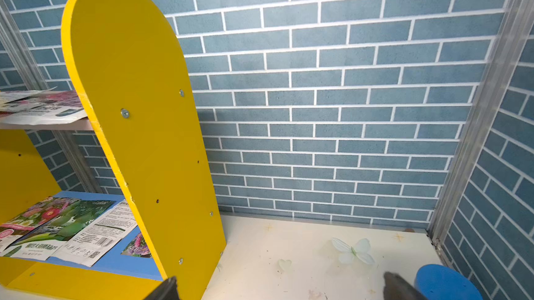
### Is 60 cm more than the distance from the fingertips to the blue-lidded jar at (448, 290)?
Yes

